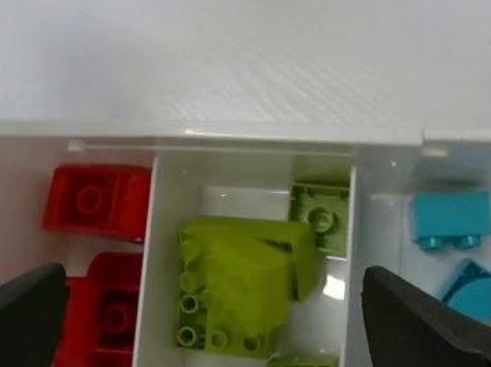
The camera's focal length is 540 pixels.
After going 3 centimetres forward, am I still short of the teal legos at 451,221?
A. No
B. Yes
B
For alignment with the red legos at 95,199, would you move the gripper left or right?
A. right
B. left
B
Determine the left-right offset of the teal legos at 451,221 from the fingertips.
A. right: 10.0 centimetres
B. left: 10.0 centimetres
A
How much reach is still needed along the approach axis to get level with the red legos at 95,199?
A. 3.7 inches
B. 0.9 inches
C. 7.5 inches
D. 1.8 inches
A
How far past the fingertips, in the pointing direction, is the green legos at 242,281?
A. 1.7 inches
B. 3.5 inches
A
